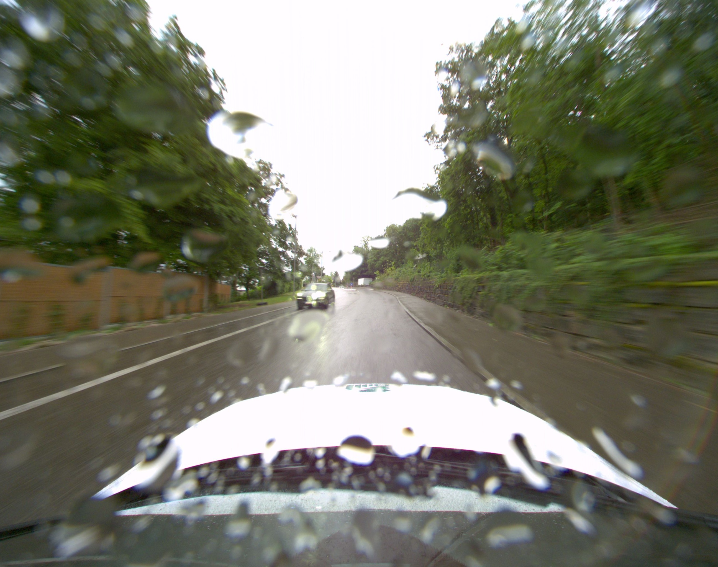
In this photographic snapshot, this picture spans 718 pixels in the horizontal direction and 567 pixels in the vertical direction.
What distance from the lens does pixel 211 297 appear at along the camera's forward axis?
14.7m

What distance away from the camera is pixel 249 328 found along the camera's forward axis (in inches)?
379

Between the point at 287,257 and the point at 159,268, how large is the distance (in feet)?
65.2

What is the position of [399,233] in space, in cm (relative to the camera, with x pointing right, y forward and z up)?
(1010, 7766, 1382)

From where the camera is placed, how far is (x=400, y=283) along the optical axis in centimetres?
4848

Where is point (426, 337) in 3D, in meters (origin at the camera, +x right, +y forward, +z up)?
(1.84, 7.95, -1.61)

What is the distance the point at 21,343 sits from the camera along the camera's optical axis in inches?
231

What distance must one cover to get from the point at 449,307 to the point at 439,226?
674 inches

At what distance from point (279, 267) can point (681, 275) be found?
3105cm

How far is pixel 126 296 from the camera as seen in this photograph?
8.96 m

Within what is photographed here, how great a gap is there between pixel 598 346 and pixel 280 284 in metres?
35.2

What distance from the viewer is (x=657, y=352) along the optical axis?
13.5ft

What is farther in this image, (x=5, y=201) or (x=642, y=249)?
(x=5, y=201)

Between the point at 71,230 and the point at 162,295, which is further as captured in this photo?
the point at 71,230

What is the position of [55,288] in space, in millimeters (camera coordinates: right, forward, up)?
(-7929, 6904, -172)

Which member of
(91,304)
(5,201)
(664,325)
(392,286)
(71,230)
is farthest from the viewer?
(392,286)

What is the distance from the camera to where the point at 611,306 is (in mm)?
4942

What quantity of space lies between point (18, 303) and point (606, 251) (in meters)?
13.3

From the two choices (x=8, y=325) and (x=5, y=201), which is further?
(x=5, y=201)

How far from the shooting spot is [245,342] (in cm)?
714

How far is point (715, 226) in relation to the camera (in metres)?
4.62

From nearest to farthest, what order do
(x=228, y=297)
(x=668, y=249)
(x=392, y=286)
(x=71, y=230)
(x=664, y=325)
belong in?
1. (x=664, y=325)
2. (x=668, y=249)
3. (x=71, y=230)
4. (x=228, y=297)
5. (x=392, y=286)

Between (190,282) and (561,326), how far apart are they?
13.8m
